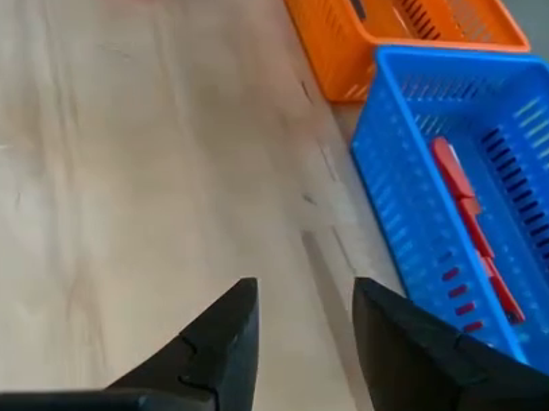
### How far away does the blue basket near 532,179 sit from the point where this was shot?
Approx. 240 mm

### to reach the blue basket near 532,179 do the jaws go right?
Yes

